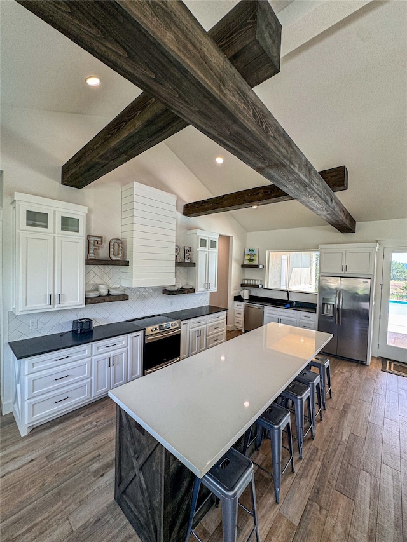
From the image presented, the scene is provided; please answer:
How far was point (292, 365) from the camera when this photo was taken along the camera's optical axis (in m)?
2.11

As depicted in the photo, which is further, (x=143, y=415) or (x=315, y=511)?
(x=315, y=511)

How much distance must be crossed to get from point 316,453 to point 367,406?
1.26 m

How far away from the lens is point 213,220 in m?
5.32

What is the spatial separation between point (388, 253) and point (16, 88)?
587 centimetres

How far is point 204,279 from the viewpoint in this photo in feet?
15.3

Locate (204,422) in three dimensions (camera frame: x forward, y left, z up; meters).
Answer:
(1.36, -0.01, -0.90)

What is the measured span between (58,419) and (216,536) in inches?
80.1

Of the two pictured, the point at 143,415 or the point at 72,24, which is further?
the point at 143,415

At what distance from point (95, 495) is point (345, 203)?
5128mm

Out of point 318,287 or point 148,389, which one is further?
point 318,287

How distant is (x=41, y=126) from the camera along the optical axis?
271cm

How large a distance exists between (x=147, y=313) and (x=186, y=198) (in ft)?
7.81

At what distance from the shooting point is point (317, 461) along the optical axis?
2.14 metres

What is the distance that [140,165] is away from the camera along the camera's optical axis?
378cm

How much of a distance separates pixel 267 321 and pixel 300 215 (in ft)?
8.38

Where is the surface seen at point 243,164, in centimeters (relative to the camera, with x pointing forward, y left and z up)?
(390, -69, 182)

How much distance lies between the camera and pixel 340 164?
10.6 feet

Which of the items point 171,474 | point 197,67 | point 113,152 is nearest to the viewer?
point 197,67

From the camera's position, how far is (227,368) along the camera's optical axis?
6.72ft

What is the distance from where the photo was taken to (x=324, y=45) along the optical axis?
1910 millimetres

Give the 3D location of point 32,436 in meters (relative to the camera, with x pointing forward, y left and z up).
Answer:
(2.33, 1.75, -1.70)

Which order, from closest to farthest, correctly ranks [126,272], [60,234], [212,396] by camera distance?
[212,396] < [60,234] < [126,272]
